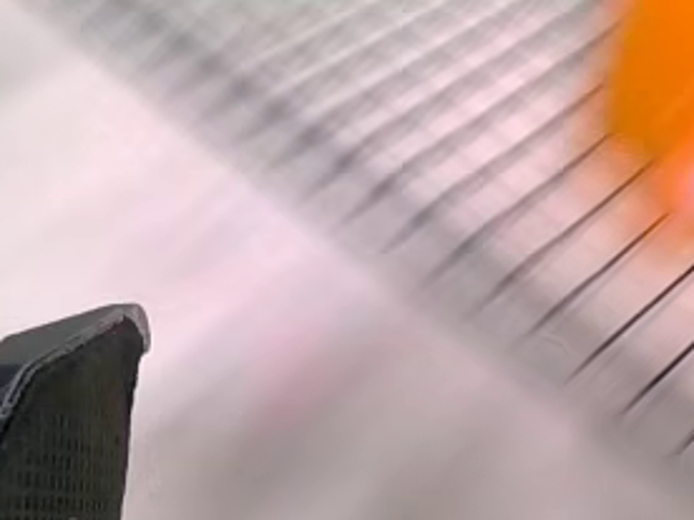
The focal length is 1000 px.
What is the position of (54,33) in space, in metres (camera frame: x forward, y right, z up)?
(0.267, -0.077, 0.060)

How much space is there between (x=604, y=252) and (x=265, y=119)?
89 millimetres

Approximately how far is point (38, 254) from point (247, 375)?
56 millimetres

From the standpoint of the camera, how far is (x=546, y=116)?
0.245 m

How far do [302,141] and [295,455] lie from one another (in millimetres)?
87

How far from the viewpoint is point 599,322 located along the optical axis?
0.201 m

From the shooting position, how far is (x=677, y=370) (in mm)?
192

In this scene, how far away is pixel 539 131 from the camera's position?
0.793ft

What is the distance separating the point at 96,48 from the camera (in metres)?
0.263

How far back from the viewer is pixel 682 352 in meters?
0.195

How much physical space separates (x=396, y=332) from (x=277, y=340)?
0.024 m

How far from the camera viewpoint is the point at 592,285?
0.681 ft

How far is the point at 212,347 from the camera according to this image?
19.7cm

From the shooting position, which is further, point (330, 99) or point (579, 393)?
point (330, 99)

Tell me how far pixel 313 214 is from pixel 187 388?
0.053 m

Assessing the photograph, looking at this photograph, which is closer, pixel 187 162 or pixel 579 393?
pixel 579 393

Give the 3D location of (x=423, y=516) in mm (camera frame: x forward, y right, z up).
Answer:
(172, 14, -45)

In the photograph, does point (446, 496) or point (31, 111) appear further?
point (31, 111)

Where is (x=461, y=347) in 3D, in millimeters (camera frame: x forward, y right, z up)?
(197, 23, -18)

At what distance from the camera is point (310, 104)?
0.250m

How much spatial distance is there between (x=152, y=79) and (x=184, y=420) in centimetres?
10.5
